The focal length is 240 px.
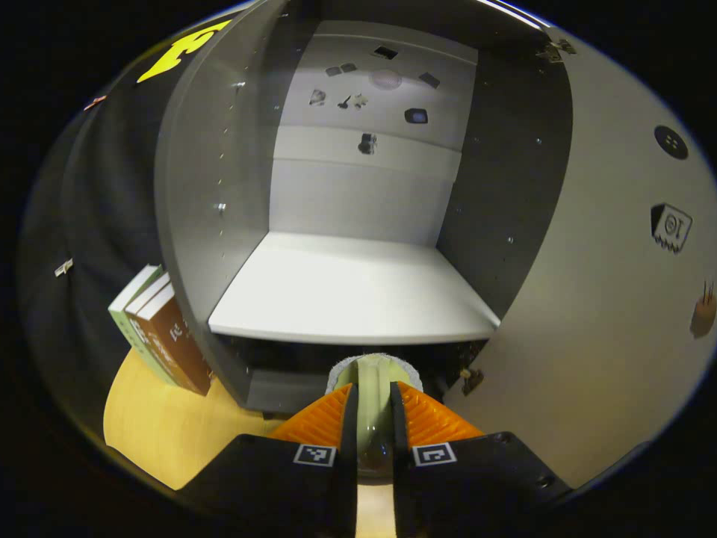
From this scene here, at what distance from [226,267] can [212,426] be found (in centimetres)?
38.3

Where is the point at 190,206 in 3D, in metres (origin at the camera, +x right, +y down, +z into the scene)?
(-0.147, -0.062, 0.164)

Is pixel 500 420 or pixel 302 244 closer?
pixel 500 420

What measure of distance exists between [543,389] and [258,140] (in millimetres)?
504

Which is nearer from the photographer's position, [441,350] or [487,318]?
[487,318]

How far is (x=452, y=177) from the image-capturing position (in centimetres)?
42.9

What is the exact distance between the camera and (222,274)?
0.254 m

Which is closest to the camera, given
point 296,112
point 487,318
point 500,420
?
point 500,420

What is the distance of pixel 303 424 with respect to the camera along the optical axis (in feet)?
0.273

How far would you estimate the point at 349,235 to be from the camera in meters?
0.487

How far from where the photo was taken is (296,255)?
38.6 cm

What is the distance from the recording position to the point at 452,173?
424mm

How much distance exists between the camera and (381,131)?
0.377 m

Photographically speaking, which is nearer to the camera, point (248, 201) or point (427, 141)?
point (248, 201)

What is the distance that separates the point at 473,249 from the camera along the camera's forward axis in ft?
1.203

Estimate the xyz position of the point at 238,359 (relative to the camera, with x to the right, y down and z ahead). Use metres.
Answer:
(-0.177, 0.147, 0.295)

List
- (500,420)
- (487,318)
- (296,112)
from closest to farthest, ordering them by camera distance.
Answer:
(500,420)
(487,318)
(296,112)

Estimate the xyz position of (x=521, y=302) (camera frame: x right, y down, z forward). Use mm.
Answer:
(187, 43, 226)

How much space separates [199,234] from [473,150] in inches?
17.81

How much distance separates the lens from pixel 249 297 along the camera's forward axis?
26.4 centimetres

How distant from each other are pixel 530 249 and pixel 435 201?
0.878 feet

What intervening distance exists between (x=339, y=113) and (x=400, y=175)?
182mm
